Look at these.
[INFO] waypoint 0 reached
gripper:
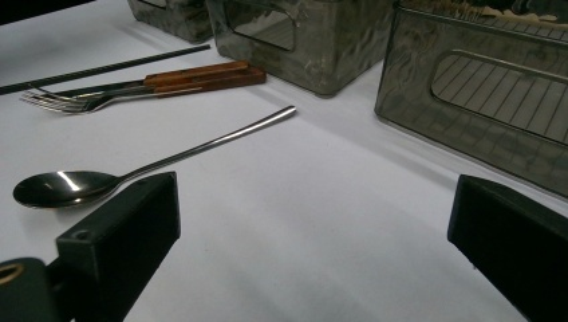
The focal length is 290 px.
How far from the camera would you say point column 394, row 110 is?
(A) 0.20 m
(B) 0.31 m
A
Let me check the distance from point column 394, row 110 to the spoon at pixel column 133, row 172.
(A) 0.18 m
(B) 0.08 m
A
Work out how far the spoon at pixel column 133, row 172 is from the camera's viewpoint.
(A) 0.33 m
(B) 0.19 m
B
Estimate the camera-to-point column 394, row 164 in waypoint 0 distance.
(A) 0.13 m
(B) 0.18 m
B
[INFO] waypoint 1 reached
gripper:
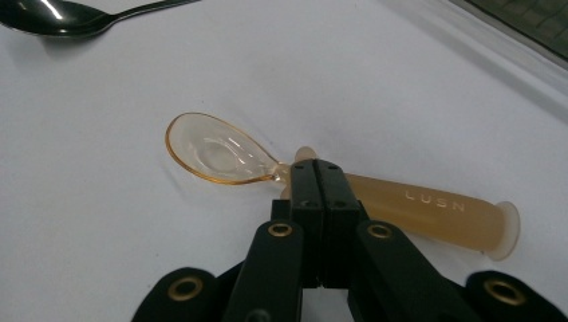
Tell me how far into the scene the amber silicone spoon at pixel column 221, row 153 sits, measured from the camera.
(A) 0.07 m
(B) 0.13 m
B
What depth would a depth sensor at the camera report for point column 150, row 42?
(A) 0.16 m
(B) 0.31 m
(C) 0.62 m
A
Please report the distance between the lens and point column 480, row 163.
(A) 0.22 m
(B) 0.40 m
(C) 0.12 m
C
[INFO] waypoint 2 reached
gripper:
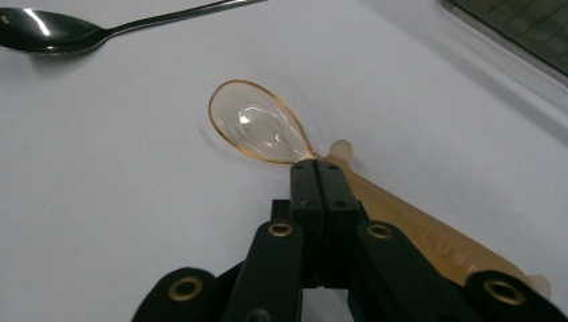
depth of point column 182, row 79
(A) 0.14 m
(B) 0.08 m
A
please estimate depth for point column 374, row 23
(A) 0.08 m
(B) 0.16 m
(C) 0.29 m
B
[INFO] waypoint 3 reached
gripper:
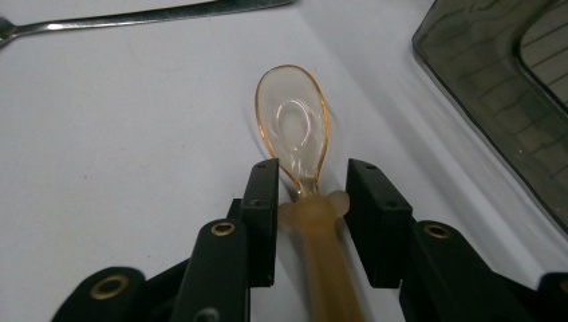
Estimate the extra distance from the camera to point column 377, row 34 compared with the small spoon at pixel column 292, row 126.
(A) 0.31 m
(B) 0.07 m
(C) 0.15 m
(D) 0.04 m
D
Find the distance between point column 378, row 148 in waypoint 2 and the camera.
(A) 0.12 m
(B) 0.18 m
A
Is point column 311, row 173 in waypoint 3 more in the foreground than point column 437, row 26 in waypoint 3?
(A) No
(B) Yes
B
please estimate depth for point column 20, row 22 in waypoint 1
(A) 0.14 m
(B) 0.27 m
A
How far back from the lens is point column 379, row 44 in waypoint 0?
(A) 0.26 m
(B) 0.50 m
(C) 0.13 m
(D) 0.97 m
A
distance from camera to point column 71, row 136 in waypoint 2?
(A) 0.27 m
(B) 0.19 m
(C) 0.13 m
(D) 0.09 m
C
